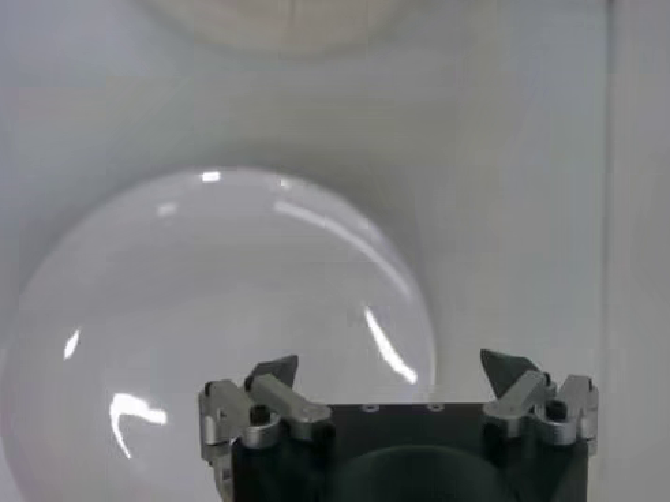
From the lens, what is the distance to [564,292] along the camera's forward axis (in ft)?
1.342

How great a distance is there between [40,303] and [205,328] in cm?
11.0

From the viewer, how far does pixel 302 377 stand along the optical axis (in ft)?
1.201

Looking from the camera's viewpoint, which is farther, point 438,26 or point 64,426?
point 438,26

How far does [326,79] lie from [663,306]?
37.8cm

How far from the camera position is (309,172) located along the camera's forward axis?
0.377 meters

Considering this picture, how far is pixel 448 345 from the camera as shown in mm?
391

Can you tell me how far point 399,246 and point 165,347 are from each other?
0.203m

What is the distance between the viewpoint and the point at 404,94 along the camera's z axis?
0.392 meters

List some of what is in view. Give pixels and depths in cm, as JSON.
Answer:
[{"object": "plate", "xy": [206, 329], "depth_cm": 35.6}]

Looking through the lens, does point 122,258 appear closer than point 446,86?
Yes

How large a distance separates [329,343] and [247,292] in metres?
0.077

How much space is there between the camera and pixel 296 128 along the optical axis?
1.237 ft

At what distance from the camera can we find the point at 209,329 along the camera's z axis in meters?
0.357

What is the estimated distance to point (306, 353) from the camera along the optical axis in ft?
1.204

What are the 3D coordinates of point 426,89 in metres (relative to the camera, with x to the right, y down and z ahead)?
(0.082, -0.143, 0.396)

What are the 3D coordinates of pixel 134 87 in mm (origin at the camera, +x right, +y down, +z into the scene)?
(-153, -125, 359)

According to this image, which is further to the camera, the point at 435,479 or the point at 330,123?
the point at 330,123
